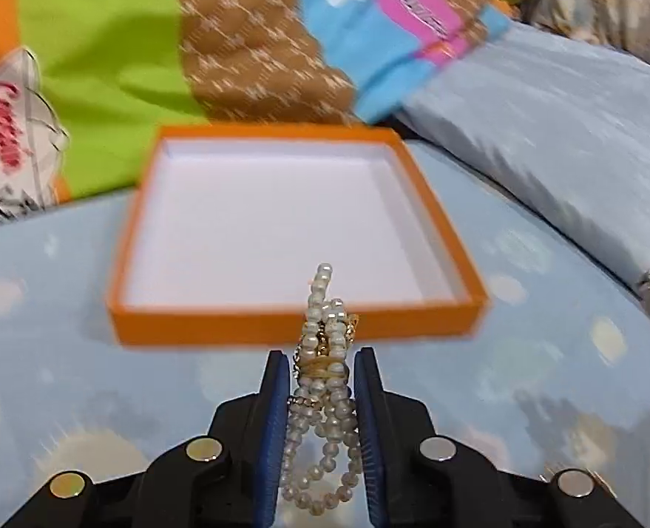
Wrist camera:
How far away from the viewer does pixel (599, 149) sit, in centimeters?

~43 centimeters

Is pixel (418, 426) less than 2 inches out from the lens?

No

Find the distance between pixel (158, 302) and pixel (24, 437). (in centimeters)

~11 centimeters

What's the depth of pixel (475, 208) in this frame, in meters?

~0.37 meters

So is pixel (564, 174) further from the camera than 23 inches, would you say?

No

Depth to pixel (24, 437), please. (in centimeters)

~18 centimeters

